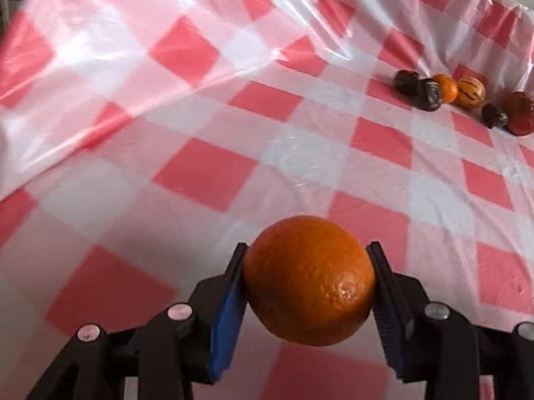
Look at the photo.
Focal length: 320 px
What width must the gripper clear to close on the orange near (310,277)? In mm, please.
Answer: About 41mm
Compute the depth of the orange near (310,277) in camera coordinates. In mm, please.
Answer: About 88mm
